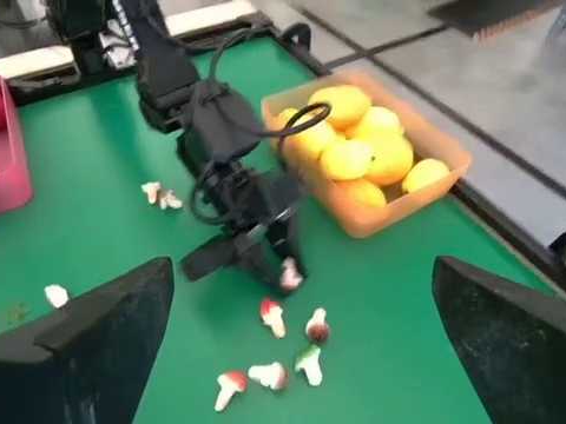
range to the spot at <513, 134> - 2023 millimeters.
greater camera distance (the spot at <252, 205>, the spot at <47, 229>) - The spot at <47, 229>.
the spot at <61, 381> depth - 60 millimeters.
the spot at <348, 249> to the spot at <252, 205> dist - 155 millimeters.
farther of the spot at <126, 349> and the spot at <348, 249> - The spot at <348, 249>.
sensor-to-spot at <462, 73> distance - 2396 millimeters.
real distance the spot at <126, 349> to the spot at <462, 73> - 2725 millimeters.
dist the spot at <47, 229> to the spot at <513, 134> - 2180 millimeters.
